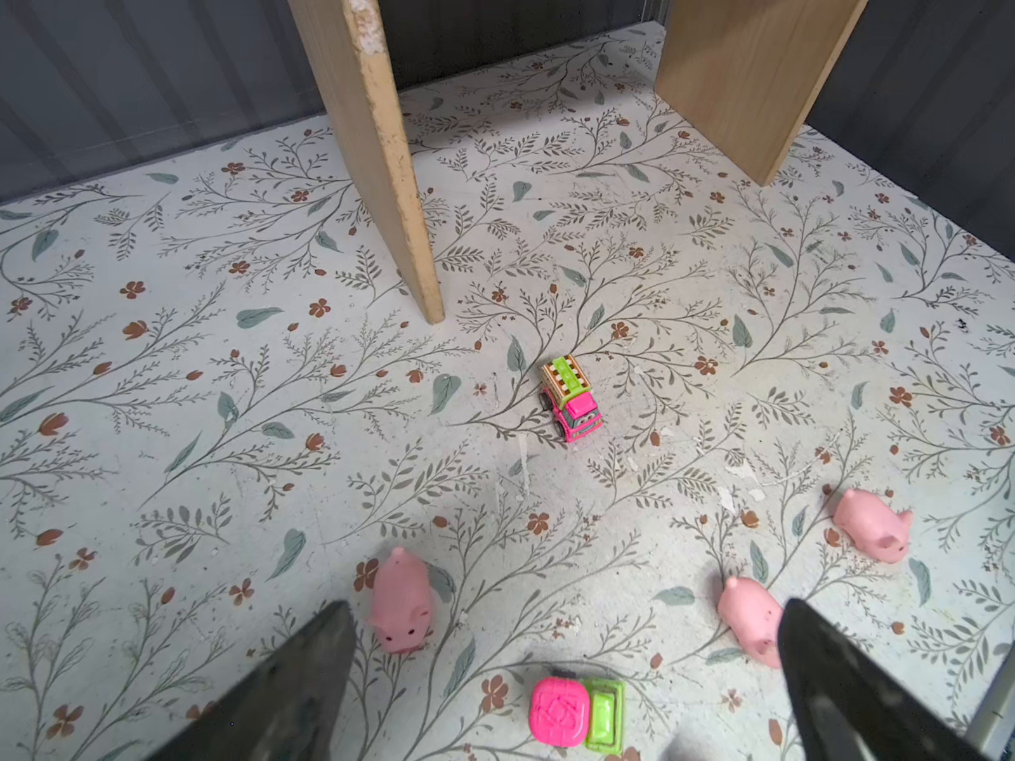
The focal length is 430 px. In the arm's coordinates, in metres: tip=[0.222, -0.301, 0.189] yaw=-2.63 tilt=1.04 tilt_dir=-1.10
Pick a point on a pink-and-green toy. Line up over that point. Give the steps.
Pink-and-green toy: pixel (575, 712)
Where the gripper would land: (538, 657)
Error right in the picture ~ 0.017 m
Error up in the picture ~ -0.022 m
Picture right, in the arm's axes = (cos(yaw), sin(yaw)) = (cos(-2.63), sin(-2.63)) = (-0.872, -0.490)
Picture up, in the arm's axes = (-sin(yaw), cos(yaw)) = (0.490, -0.872)
Move = error right * picture right + error up * picture up = 0.017 * (-0.872, -0.490) + (-0.022) * (0.490, -0.872) = (-0.026, 0.011) m
Goal = tip + move = (0.222, -0.301) + (-0.026, 0.011) = (0.196, -0.290) m
Length of the move = sqrt((-0.026)**2 + 0.011**2) = 0.028 m
Already lined up (within 0.02 m)? 0.028 >= 0.02, so no
